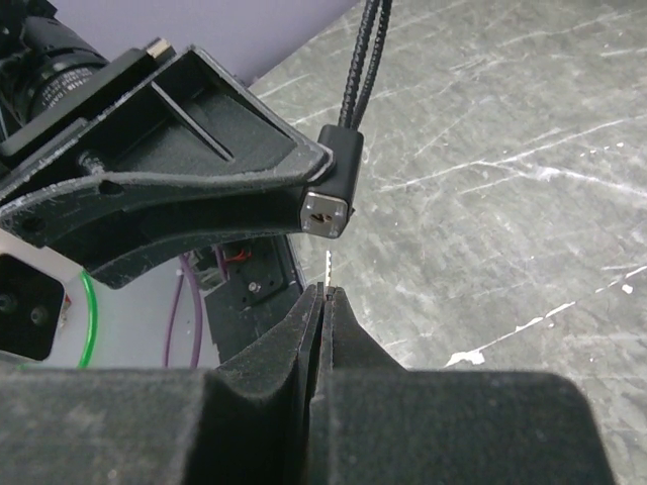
**Question:** Find the real distance, not the image one, between point 452,131 and point 320,174. Roughly is fine.
**Answer:** 34 cm.

**Question:** What is the depth value of point 452,131? Roughly is fine.
**Answer:** 46 cm.

**Question:** How far back from the lens is point 607,315? Roughly is fine.
**Answer:** 32 cm.

**Question:** Of point 612,53 and point 320,174, which sits deeper in the scene?
**Answer:** Point 612,53.

